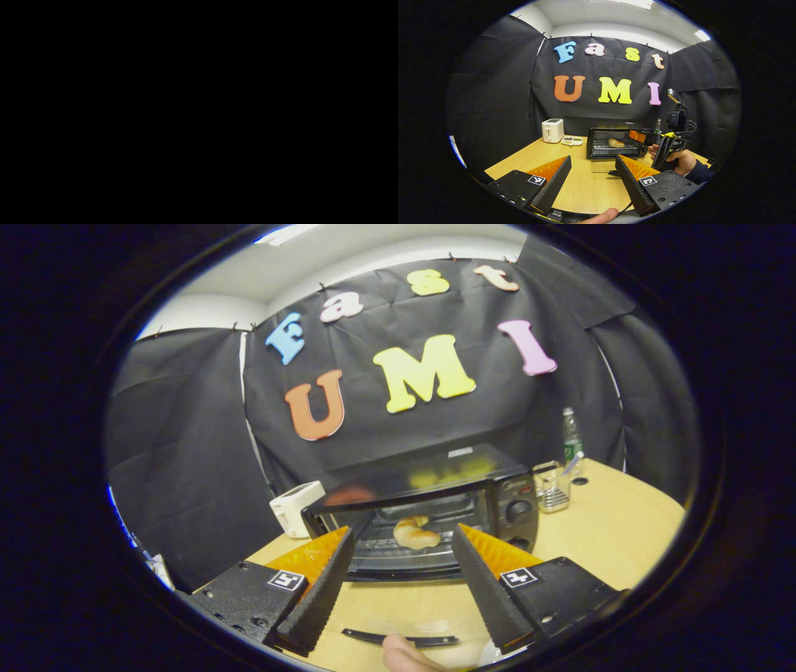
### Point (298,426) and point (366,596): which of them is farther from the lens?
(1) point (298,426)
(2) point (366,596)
1

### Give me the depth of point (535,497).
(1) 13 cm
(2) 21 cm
2

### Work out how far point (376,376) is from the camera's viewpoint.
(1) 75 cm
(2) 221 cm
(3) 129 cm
1

